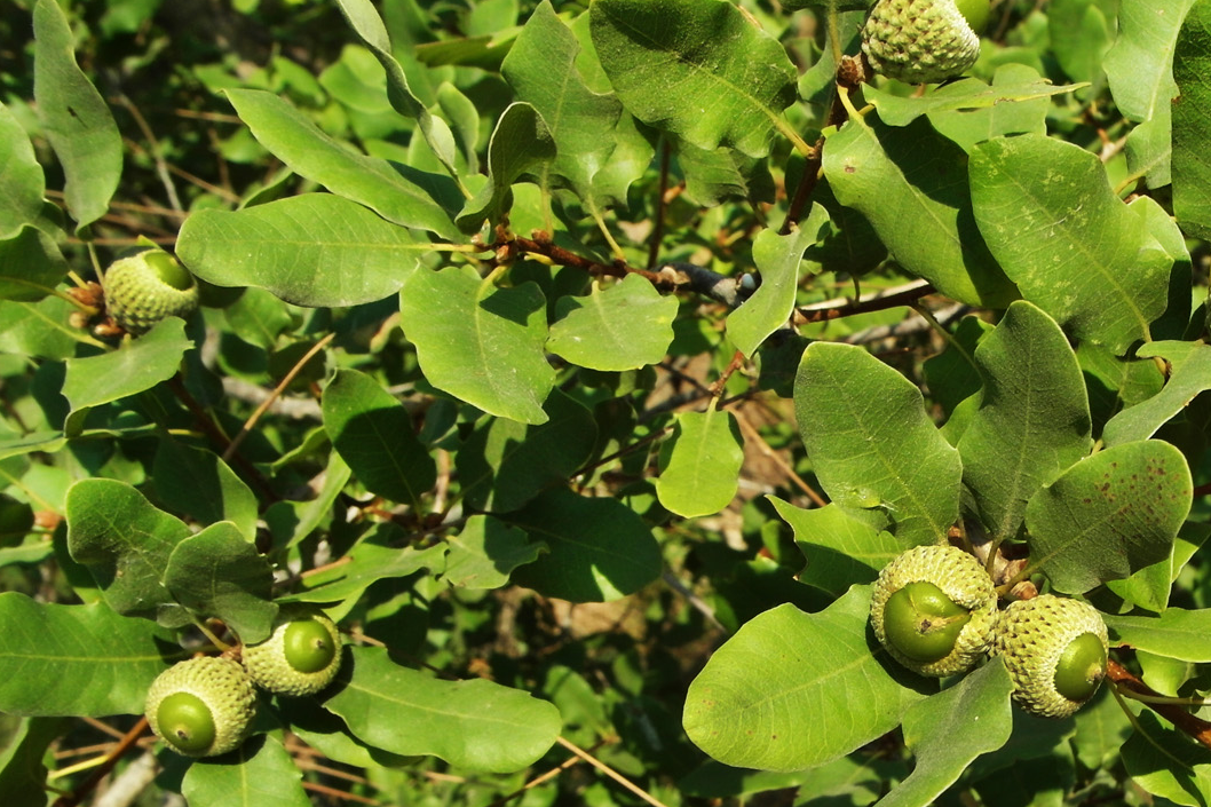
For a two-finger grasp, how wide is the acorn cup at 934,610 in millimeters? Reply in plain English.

About 17 millimetres across.

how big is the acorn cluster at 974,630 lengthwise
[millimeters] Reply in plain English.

That's around 30 millimetres.

